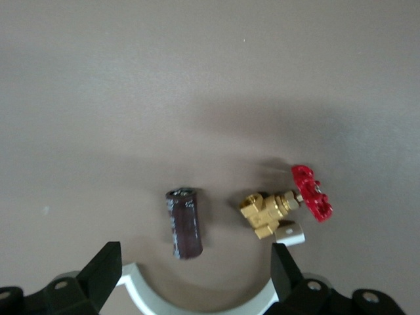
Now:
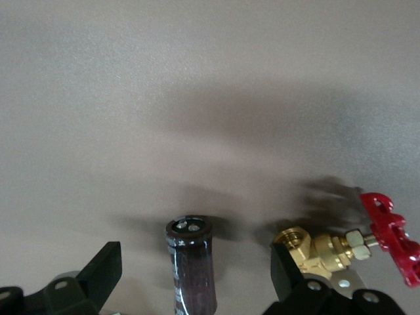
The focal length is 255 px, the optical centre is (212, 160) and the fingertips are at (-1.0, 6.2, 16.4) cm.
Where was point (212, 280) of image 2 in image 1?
[198, 230]
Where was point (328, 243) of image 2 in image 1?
[273, 201]
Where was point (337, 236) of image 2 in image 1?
[279, 196]
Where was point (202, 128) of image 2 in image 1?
[189, 127]
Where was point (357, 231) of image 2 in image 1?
[291, 191]
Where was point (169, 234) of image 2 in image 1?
[168, 198]
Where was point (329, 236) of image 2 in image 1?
[274, 196]
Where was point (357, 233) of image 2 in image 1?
[291, 193]
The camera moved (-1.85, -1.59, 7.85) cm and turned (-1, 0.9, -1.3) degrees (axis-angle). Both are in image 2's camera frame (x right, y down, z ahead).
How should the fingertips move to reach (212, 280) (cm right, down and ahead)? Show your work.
Match in image 1: (198, 230)
Lens distortion: small
Corrected for the turn = (198, 230) rotated by (1, -0.9, 1.3) degrees = (193, 225)
Parallax in y = 225 - 280 = -55 px
Pixels from centre = 225 - 160 = 65 px
Depth = (focal length * move down - pixels from centre * move ahead) / parallax = (255 * (-1.59) - 65 * 7.85) / (-55) = (-405.45 - 510.25) / (-55) = -915.7 / (-55) = 16.6 cm
Right of the camera = (x - centre x) * depth / focal length = (212 - 212) * 16.6 / 255 = 0.0 cm
Down from the camera = (y - centre y) * depth / focal length = (280 - 160) * 16.6 / 255 = 7.8 cm
Offset = (right, down, depth) - fingertips = (0.0, 7.8, 16.6) - (-1.0, 6.2, 16.4) = (1.0, 1.6, 0.2) cm
Between the fingers? maybe
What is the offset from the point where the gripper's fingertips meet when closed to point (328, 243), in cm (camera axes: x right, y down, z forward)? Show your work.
Match in image 1: (273, 201)
Lens distortion: small
Corrected for the turn = (273, 201) rotated by (1, -0.9, 1.3) degrees = (268, 198)
Parallax in x = 268 - 328 = -60 px
Pixels from centre = 268 - 212 = 56 px
Depth = (focal length * move right - pixels from centre * move ahead) / parallax = (255 * (-1.85) - 56 * 7.85) / (-60) = (-471.75 - 439.6) / (-60) = -911.35 / (-60) = 15.2 cm
Right of the camera = (x - centre x) * depth / focal length = (328 - 212) * 15.2 / 255 = 6.9 cm
Down from the camera = (y - centre y) * depth / focal length = (243 - 160) * 15.2 / 255 = 4.9 cm
Offset = (right, down, depth) - fingertips = (6.9, 4.9, 15.2) - (-1.0, 6.2, 16.4) = (7.9, -1.3, -1.2) cm
Between the fingers? no
